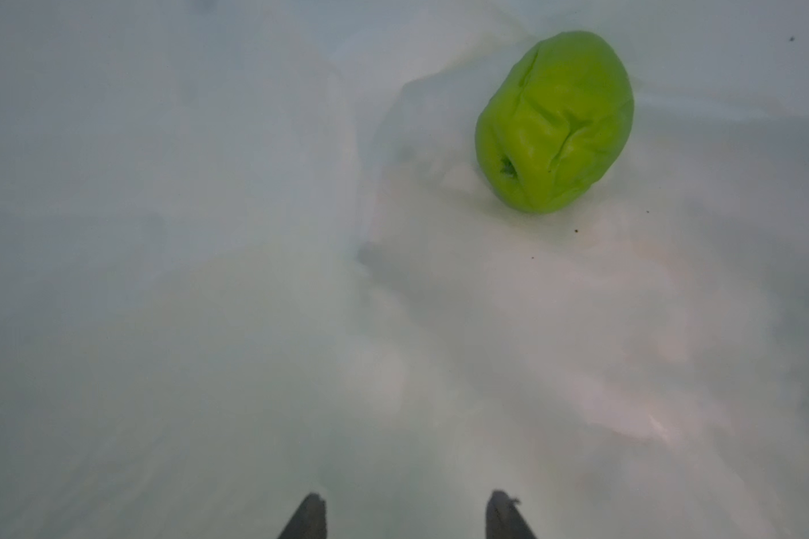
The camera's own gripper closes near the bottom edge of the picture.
Projected onto the approach axis, the distance from the fingertips to the green fruit comes to 12.2 centimetres.
The lateral offset of the green fruit from the gripper fingertips is 6.9 centimetres to the right.
In this camera frame, the fingers aim at the green fruit once they move up.
